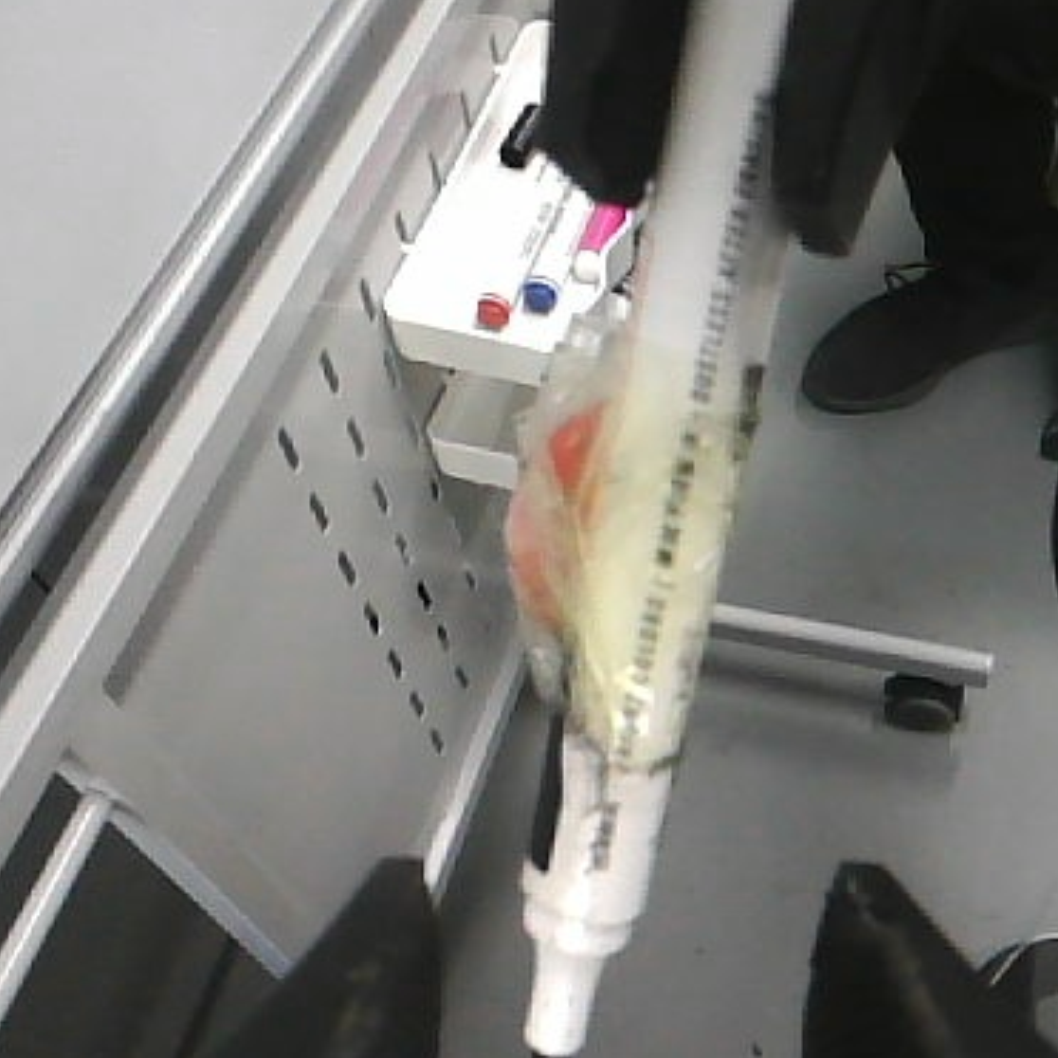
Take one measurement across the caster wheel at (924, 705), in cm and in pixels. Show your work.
Real size: about 6.4 cm
Endpoints: (886, 700), (962, 710)
Size in the image = sqrt((962 - 886)^2 + (710 - 700)^2) = 77 px
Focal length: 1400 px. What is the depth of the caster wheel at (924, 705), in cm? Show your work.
Depth = focal length * real size / size in the image = 1400 * 6.4 / 77 = 116.4 cm
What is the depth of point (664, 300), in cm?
12.7
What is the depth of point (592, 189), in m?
0.126
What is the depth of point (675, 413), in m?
0.131
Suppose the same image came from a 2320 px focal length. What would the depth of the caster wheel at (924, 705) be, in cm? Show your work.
Depth = focal length * real size / size in the image = 2320 * 6.4 / 77 = 192.8 cm
